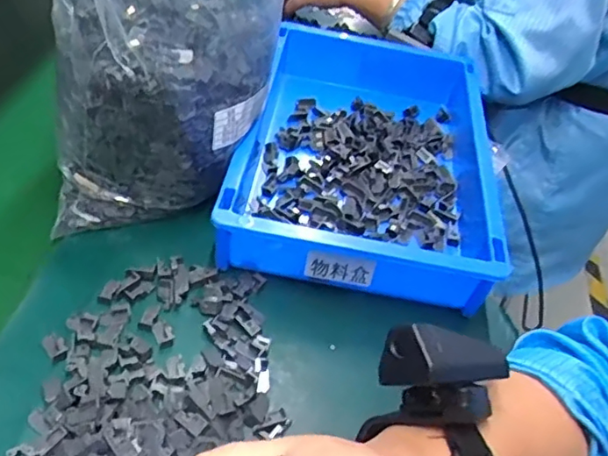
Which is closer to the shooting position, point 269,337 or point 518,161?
point 269,337

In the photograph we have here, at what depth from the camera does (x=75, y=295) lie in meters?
0.417

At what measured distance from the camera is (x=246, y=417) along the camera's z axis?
14.55 inches

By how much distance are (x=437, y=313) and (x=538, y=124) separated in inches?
17.05

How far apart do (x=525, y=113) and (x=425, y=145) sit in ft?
0.776

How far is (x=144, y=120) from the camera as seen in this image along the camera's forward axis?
0.397m

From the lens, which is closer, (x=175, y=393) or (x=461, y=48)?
(x=175, y=393)

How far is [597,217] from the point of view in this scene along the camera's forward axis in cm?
88.2

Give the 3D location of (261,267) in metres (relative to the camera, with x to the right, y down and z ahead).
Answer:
(-0.033, 0.030, 0.447)

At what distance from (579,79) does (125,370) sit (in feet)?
2.004

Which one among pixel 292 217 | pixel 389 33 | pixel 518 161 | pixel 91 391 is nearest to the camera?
pixel 91 391

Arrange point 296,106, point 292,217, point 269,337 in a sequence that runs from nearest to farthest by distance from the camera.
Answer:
point 269,337 < point 292,217 < point 296,106

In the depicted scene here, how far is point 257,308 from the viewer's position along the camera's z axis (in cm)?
43.6

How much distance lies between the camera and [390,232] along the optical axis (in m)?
0.489

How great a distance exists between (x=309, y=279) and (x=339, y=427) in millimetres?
115

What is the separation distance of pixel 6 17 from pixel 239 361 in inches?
24.49

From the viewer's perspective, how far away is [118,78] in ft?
1.244

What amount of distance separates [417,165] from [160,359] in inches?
11.79

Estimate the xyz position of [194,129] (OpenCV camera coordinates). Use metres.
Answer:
(-0.077, -0.070, 0.414)

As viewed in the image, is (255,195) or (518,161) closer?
(255,195)

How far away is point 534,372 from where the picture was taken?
346 mm

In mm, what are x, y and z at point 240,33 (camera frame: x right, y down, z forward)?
(-47, -144, 436)

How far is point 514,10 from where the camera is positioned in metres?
0.626
